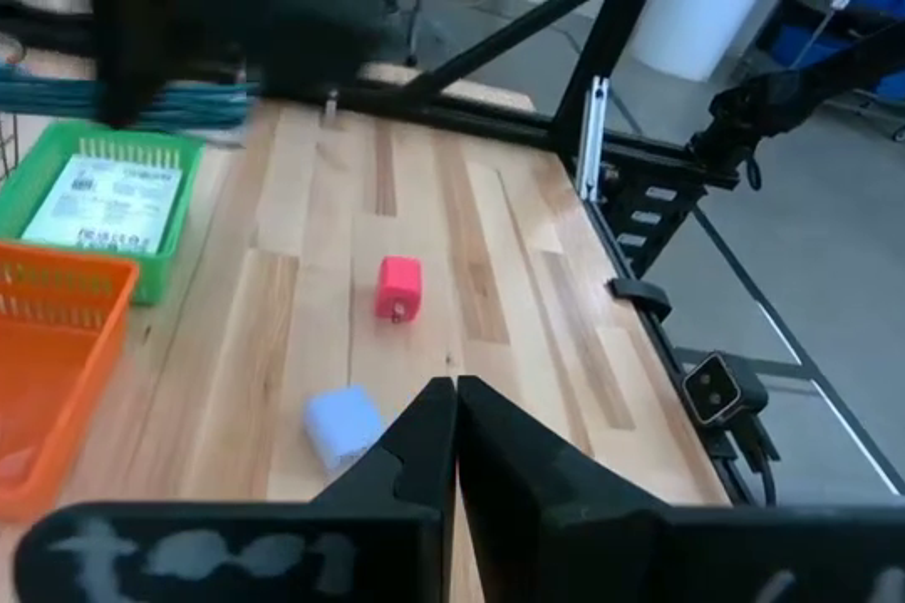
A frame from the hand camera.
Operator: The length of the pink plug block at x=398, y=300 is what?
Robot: around 52 mm
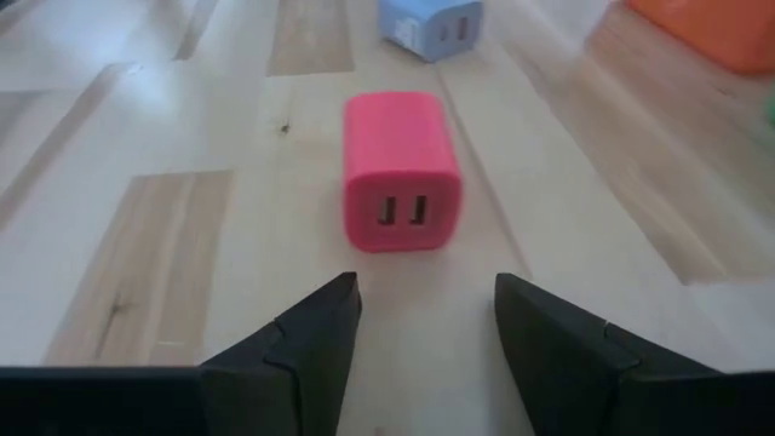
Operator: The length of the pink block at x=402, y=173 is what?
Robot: around 50 mm
